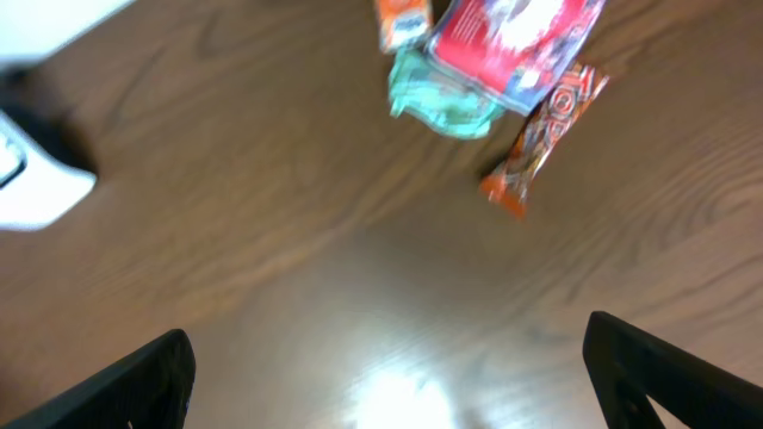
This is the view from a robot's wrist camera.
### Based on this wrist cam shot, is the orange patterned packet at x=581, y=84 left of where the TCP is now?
No

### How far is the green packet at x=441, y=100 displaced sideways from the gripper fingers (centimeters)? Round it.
Right: 6 cm

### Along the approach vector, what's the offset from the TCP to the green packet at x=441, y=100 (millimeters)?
322 mm

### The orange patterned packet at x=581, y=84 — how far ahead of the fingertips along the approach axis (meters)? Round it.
0.33 m

